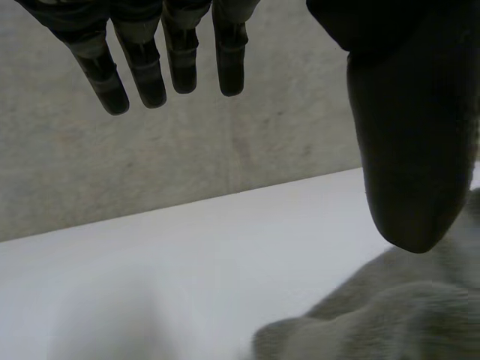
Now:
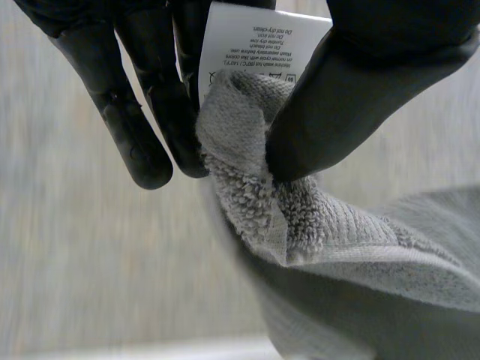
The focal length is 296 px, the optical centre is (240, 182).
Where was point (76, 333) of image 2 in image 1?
[26, 212]
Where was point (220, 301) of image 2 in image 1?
[163, 167]
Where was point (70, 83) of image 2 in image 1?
out of view
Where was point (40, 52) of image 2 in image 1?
out of view
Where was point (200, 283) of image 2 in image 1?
[140, 153]
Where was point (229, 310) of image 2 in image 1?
[172, 175]
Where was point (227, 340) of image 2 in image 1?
[175, 201]
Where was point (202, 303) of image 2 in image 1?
[146, 171]
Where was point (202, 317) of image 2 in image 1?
[148, 184]
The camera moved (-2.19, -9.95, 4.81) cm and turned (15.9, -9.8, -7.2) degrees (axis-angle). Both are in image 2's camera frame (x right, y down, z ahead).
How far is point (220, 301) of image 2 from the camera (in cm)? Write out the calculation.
In image 1: (163, 167)
Lens distortion: small
Corrected for the turn = (163, 167) rotated by (-15.9, 9.8, 7.2) degrees = (212, 243)
Disparity in y = 243 - 301 = -58 px
Pixels from centre = 243 - 182 = 61 px
Depth = (focal length × move down - pixels from centre × move ahead) / disparity = (296 × (-9.95) - 61 × 4.81) / (-58) = (-2945.2 - 293.41) / (-58) = -3238.61 / (-58) = 55.8 cm
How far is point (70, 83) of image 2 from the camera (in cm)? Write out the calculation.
In image 1: out of view, so can't triangulate
Depth by eye ≈ 49.6 cm
